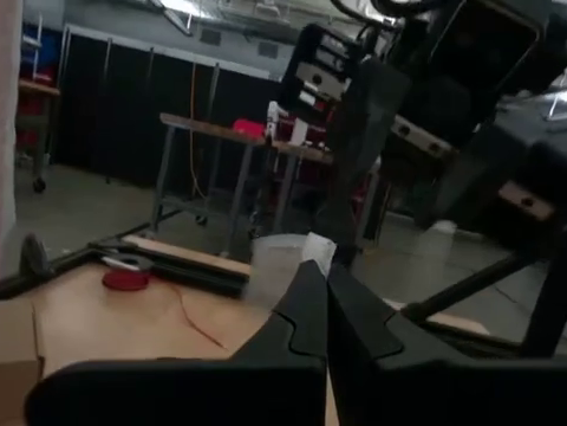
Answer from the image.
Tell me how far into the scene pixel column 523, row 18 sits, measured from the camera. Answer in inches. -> About 8 in.
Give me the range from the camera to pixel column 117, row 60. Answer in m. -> About 4.65 m.
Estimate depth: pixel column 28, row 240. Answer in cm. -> About 52 cm.
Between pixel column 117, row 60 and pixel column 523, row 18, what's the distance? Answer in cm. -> About 523 cm.
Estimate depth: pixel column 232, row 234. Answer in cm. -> About 297 cm.
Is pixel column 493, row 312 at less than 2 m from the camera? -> No.
